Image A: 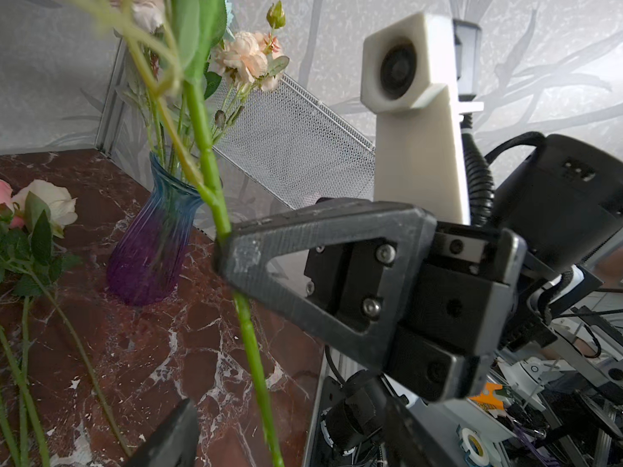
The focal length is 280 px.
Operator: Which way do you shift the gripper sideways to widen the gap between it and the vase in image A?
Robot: right
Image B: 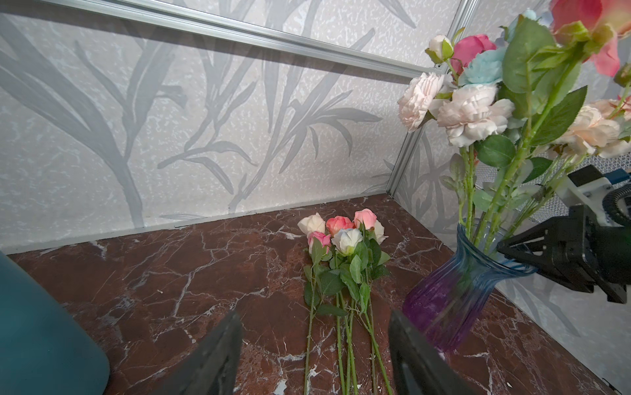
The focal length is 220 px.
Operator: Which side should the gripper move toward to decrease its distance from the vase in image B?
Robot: right
